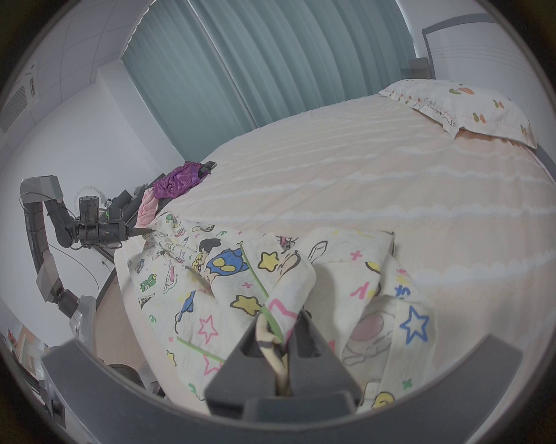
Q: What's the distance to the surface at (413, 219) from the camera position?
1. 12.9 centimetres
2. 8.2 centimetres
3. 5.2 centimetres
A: 1
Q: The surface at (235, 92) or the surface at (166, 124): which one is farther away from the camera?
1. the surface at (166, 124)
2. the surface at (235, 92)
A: 1
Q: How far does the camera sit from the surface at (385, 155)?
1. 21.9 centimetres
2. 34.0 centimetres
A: 1
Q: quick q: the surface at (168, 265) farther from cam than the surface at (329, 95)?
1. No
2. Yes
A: 1
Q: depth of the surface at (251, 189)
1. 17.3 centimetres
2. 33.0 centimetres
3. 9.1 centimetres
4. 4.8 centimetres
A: 2
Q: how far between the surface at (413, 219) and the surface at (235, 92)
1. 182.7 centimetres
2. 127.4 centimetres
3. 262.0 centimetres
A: 1
